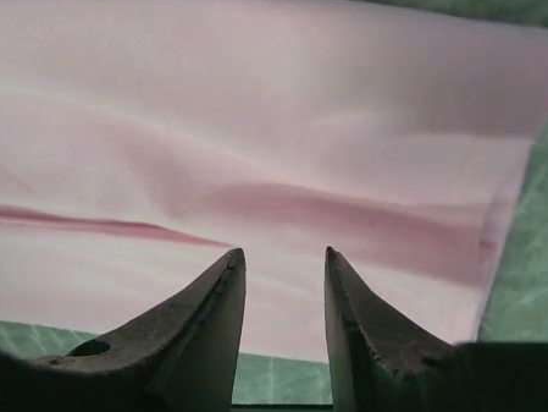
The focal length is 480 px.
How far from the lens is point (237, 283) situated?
0.138 metres

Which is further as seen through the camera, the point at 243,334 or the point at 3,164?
the point at 243,334

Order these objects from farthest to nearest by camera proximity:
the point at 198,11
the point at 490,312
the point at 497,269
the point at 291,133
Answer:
the point at 490,312 → the point at 497,269 → the point at 291,133 → the point at 198,11

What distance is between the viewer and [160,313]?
0.095 metres

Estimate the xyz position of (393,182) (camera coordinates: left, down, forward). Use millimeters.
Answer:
(-50, -10, 197)

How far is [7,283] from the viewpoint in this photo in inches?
12.62

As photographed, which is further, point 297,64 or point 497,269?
point 497,269

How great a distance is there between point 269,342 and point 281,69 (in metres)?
0.191

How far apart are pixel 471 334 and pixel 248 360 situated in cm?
14.8

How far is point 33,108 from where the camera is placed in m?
0.210

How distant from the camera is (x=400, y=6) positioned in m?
0.150

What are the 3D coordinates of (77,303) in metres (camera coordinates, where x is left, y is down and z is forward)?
(0.128, 0.064, 0.321)

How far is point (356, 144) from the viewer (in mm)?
188

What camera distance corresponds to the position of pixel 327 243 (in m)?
0.232

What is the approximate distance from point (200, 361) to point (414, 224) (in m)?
0.143

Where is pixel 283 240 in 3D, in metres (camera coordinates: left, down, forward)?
(-0.005, 0.017, 0.237)

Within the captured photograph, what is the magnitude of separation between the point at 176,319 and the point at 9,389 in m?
0.052

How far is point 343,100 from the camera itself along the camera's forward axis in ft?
0.579

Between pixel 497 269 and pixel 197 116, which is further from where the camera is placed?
pixel 497 269

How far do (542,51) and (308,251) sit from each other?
13.4 cm

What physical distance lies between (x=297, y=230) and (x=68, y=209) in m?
0.120

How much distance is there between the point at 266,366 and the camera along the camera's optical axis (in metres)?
0.329

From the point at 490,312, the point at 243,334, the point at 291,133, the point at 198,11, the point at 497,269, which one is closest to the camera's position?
the point at 198,11
